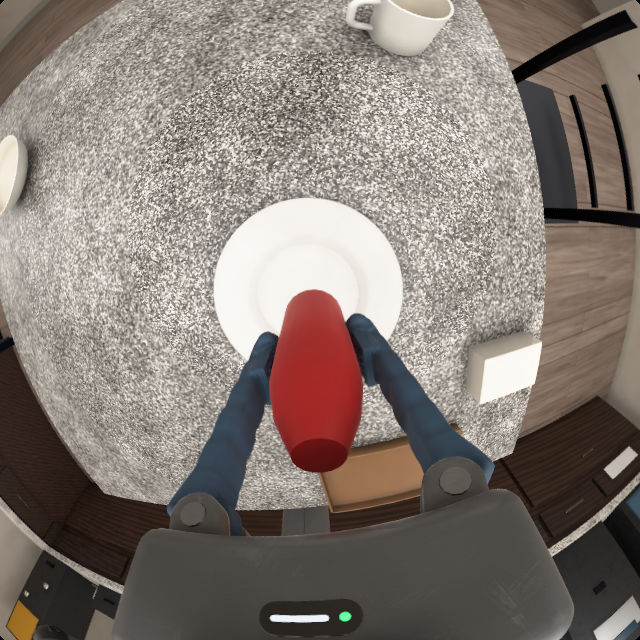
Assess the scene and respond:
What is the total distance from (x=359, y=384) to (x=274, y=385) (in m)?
0.036

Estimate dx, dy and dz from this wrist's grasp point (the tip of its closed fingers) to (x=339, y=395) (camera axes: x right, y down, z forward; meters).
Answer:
(0.010, 0.011, -0.080)

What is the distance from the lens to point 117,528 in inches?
45.54

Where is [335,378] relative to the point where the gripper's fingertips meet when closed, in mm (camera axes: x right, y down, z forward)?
(9, 5, -74)

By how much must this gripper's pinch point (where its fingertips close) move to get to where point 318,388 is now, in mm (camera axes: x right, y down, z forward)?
(2, 8, -80)

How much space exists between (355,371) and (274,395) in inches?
1.41

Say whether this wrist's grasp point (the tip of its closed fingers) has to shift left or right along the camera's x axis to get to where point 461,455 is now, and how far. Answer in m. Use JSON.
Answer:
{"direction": "right", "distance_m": 0.046}

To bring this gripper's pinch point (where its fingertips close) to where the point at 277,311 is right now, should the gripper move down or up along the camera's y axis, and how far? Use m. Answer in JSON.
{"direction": "up", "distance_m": 0.028}

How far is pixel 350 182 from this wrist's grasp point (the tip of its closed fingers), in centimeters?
22.3

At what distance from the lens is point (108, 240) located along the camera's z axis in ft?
0.994

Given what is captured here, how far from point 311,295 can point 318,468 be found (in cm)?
11.9

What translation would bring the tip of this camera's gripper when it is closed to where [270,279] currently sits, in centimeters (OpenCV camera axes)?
(-5.8, -6.7, 15.2)

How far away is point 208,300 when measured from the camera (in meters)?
0.339

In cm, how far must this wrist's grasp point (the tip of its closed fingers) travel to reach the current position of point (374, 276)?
17.4

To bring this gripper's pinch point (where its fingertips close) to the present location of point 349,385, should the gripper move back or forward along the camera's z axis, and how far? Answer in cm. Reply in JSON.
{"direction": "back", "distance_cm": 7.3}

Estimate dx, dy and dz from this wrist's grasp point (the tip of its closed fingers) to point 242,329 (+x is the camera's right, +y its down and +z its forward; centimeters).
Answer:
(-9.6, -0.5, 16.0)

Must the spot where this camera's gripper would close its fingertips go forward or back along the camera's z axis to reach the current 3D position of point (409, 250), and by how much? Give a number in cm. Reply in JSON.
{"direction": "forward", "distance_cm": 15.0}

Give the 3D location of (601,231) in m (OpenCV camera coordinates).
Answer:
(1.815, -0.570, 0.996)

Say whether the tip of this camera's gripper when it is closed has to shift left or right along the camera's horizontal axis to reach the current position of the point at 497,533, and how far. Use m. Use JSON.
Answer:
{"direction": "right", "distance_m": 0.038}

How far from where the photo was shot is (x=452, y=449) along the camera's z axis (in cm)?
7.0
